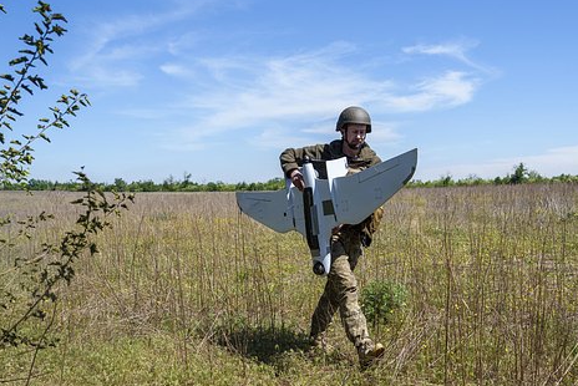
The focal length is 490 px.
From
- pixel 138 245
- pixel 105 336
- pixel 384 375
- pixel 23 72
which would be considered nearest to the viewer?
pixel 23 72

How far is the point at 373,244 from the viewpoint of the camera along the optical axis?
8706mm

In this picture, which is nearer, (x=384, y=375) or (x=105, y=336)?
(x=384, y=375)

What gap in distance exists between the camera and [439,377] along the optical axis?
382 centimetres

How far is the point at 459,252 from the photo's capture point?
27.7ft

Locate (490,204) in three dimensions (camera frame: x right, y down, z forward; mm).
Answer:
(6515, 384, 15302)

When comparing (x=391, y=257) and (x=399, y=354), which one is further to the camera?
(x=391, y=257)

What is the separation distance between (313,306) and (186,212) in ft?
34.7

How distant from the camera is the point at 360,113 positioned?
13.8ft

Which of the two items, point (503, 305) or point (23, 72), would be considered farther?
point (503, 305)

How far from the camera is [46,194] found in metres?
25.0

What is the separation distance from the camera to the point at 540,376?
3.56m

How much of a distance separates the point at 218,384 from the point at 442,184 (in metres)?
35.6

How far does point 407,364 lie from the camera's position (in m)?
3.98

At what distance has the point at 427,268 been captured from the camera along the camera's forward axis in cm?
650

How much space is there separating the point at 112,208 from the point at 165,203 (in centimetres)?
1667

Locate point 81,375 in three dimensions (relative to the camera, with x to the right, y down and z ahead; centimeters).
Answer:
(-171, 151, 408)

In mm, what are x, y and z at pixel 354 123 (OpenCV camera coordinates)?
(574, -600, 4228)

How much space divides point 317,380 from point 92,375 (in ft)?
6.08

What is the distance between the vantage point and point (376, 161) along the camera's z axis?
4435mm

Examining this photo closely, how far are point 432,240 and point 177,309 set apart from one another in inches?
228

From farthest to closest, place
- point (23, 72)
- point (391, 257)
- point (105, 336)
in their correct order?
point (391, 257) > point (105, 336) > point (23, 72)

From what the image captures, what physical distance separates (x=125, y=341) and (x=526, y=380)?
359 centimetres
